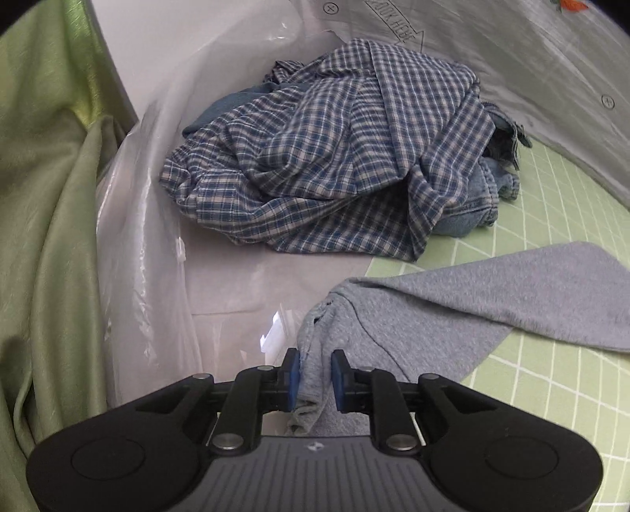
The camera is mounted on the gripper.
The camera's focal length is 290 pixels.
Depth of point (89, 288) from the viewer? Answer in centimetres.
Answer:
16.1
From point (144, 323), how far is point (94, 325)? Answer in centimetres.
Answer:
6.4
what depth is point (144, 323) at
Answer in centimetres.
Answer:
13.3
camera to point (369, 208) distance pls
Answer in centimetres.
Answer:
23.2
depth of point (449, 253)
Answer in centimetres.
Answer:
22.8
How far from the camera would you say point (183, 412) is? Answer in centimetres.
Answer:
6.9
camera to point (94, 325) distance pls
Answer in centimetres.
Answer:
15.5
